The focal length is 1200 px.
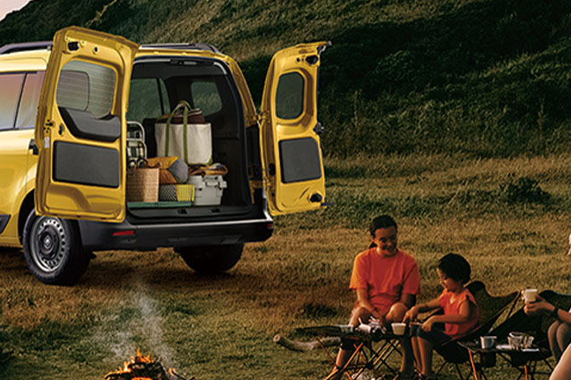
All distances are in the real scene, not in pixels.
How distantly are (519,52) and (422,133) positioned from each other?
12368mm

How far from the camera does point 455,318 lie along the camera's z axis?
7.97 metres

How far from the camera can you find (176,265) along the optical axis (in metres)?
14.3

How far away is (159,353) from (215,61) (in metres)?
3.21

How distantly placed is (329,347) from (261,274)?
372cm

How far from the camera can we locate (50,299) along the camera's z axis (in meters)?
11.5

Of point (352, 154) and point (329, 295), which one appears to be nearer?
point (329, 295)

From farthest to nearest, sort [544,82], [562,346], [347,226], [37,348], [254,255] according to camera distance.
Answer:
[544,82] → [347,226] → [254,255] → [37,348] → [562,346]

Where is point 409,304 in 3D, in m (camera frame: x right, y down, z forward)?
(0.86, 0.80, 8.38)

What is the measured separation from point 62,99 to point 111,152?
0.64 meters

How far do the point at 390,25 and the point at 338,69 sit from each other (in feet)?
18.6

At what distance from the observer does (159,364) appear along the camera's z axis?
306 inches

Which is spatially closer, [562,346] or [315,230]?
[562,346]

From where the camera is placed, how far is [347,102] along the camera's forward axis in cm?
4206

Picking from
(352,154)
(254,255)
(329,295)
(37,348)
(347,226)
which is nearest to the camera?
(37,348)

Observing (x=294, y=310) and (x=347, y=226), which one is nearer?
(x=294, y=310)

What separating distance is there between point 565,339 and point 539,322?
0.45m

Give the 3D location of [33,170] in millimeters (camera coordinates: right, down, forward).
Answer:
(-2486, -195, 11720)

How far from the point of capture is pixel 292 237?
16.9 meters

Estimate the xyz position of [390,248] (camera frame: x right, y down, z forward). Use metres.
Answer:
(0.74, 0.41, 8.43)

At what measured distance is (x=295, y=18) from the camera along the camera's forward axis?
54268mm

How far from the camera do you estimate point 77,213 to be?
10.7m

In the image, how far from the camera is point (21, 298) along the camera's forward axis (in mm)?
11616
